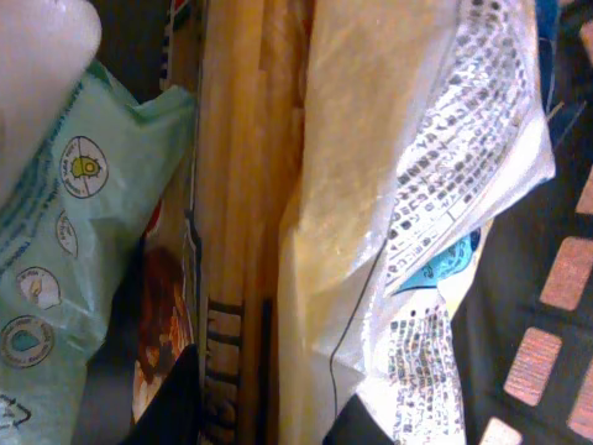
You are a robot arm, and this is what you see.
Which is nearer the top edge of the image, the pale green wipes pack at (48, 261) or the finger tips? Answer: The pale green wipes pack at (48, 261) is closer to the top edge than the finger tips.
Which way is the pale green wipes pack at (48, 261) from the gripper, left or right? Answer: The pale green wipes pack at (48, 261)? left.
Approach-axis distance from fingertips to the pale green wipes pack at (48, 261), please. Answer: 1.4 centimetres forward.
